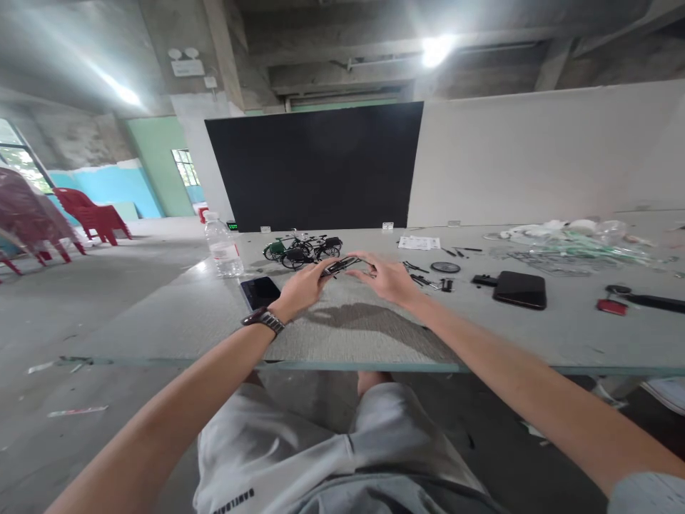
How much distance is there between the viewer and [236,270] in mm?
587

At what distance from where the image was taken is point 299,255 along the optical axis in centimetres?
59.3

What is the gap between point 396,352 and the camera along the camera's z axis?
13.38 inches

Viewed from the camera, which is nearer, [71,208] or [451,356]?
[451,356]

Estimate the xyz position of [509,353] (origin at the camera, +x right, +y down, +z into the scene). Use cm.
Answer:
(20.3, 15.6, 30.3)

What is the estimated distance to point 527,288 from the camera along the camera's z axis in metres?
0.517

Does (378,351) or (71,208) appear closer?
(378,351)

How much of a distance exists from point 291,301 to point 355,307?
0.132 m

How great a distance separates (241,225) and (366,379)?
3.066 feet

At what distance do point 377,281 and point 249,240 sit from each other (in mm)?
710

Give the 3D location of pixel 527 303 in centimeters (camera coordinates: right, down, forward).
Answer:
(34.8, 11.6, 47.1)

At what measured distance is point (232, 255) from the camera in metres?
0.547

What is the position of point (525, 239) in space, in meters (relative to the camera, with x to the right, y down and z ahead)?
(0.617, -0.081, 0.835)

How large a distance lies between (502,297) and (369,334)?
30.4 centimetres

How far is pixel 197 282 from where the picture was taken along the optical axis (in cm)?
54.5

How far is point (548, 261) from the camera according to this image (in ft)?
2.194

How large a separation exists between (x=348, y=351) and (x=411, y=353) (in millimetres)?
89

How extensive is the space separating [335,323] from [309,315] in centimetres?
5.4

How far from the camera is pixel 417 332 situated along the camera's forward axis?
38.5cm

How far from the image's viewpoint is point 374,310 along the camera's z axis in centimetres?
43.7
